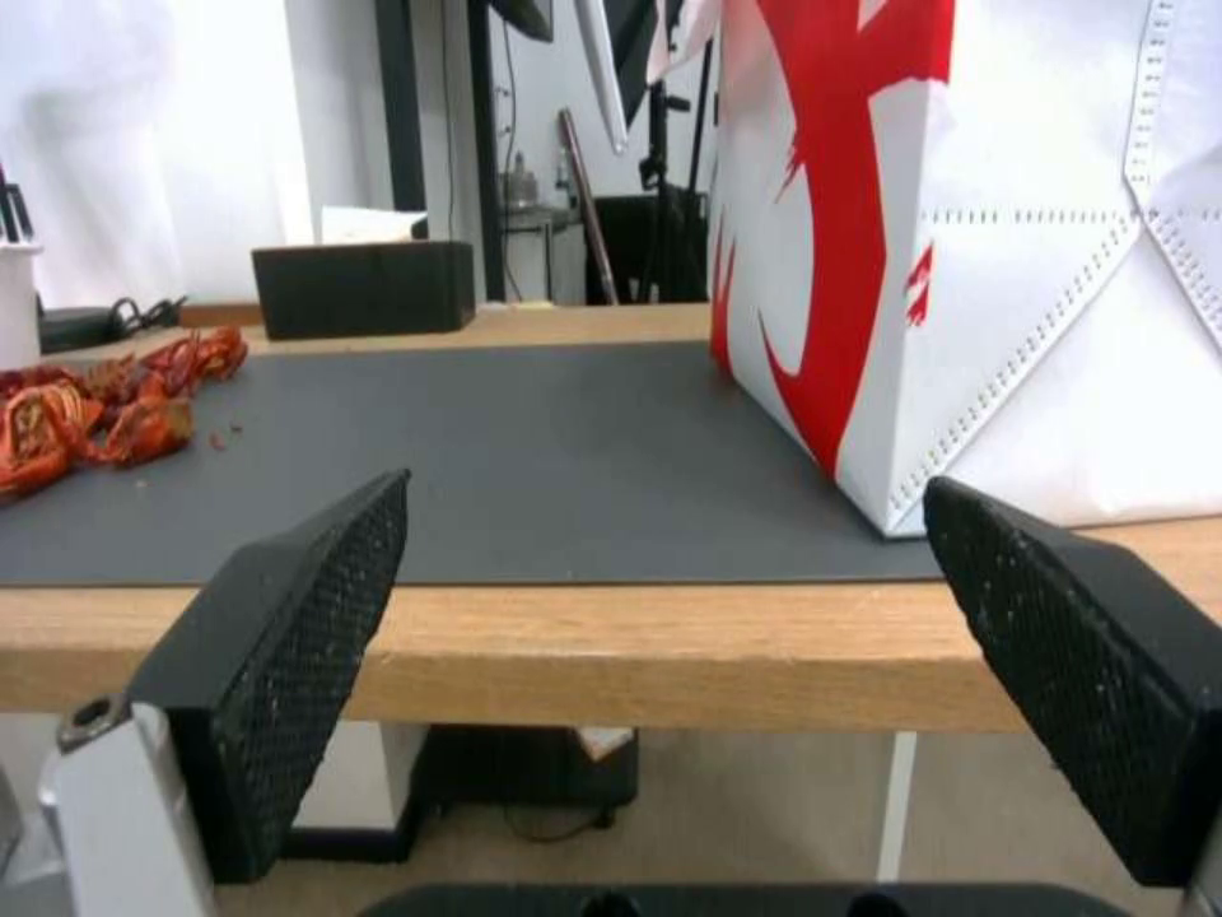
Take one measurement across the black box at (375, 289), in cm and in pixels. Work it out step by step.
Actual size: about 23.7 cm
Edges: (259, 294), (473, 285)
Size in pixels = sqrt((473 - 259)^2 + (294 - 285)^2) = 214 px
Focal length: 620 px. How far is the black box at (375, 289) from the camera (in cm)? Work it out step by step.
Depth = focal length * actual size / size in pixels = 620 * 23.7 / 214 = 68.7 cm
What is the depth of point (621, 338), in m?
0.629
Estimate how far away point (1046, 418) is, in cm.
23.1
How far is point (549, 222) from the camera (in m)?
1.806
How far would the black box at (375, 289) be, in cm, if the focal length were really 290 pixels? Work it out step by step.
Depth = focal length * actual size / size in pixels = 290 * 23.7 / 214 = 32.1 cm
